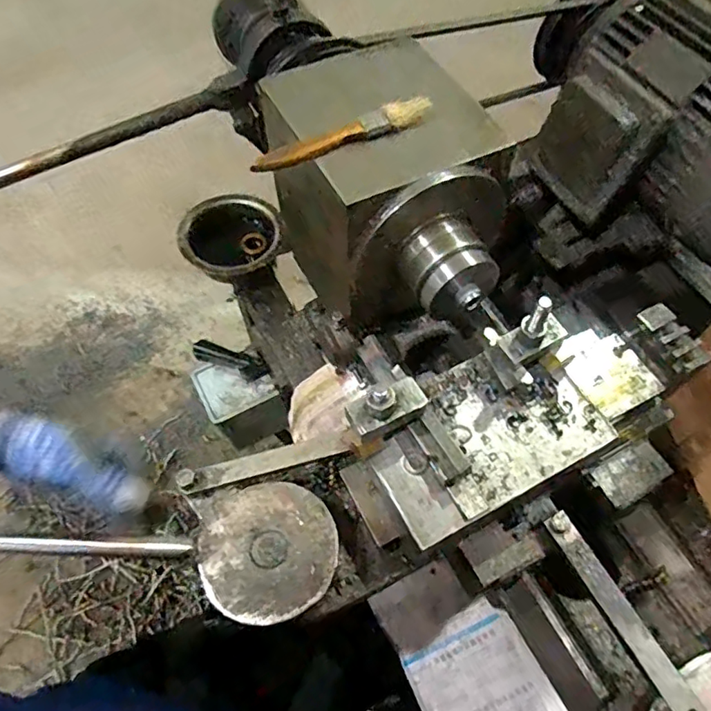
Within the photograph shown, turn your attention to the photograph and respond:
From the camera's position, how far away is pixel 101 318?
1.599 metres

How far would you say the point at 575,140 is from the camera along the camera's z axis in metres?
0.611

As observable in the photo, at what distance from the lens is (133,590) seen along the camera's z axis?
121.6 cm

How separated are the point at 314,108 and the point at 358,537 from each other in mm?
400

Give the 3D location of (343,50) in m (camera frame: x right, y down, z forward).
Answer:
(-0.010, -0.281, 0.518)

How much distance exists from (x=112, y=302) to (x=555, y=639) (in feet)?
5.053

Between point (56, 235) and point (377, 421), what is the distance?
1.763 meters

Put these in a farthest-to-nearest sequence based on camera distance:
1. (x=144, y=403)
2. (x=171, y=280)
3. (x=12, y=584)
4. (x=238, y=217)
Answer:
(x=171, y=280) → (x=144, y=403) → (x=12, y=584) → (x=238, y=217)

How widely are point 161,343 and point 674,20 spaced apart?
136.3 cm

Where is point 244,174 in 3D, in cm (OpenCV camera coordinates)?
(-32.7, -53.8, 167.5)

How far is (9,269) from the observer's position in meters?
1.811

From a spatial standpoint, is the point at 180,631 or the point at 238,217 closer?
the point at 180,631

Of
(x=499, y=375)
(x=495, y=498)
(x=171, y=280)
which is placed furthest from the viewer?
(x=171, y=280)

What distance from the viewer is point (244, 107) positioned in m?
0.609

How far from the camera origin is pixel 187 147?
1686 millimetres

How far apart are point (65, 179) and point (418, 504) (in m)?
1.729

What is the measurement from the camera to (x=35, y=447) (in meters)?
0.420

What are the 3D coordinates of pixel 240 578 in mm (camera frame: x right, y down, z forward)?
(-81, 160, 393)

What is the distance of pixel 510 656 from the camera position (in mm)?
479

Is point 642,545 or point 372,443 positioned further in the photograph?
point 642,545

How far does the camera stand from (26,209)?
172.9cm

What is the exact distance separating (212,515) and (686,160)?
57.3cm
